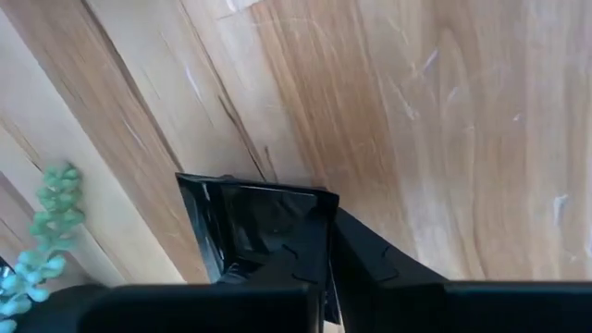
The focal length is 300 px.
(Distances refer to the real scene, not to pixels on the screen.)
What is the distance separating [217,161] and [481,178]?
10.0 cm

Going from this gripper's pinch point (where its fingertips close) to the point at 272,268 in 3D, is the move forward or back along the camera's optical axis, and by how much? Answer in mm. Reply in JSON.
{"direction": "back", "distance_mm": 47}

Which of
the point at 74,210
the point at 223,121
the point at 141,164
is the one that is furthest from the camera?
the point at 74,210

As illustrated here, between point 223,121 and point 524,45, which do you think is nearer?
point 524,45

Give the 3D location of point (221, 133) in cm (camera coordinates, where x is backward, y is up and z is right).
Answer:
(-12.0, 1.3, -3.2)

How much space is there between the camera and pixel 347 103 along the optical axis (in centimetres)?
10.0

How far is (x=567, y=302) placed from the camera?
0.035 metres

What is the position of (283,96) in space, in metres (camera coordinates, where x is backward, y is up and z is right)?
(-0.105, 0.024, -0.006)

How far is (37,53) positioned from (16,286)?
0.133 meters

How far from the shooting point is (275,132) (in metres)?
0.113

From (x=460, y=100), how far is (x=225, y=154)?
0.088m

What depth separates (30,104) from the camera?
0.144m

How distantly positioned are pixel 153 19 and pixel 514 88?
119mm

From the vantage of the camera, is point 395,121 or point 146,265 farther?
point 146,265

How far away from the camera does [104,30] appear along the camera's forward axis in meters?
0.113

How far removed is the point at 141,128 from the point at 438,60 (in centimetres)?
12.0

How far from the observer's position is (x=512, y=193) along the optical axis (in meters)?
0.098

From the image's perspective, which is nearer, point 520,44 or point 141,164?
point 520,44

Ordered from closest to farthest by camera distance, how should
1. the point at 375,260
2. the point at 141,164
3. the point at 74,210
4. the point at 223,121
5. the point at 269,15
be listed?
the point at 375,260
the point at 269,15
the point at 223,121
the point at 141,164
the point at 74,210

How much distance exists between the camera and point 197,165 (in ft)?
0.432

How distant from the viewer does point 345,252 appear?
0.079 m

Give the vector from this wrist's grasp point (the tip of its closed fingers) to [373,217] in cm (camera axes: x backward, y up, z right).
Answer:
(-0.9, -0.2, 1.8)

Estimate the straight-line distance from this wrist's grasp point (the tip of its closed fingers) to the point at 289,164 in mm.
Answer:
26

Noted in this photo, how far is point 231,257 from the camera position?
12.5 centimetres

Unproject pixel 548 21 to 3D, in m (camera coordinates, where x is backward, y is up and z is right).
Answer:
(-0.075, 0.037, 0.062)

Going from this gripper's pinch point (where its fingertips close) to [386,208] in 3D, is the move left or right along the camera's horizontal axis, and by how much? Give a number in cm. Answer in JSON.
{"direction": "right", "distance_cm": 2.2}

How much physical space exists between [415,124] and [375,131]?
0.013 metres
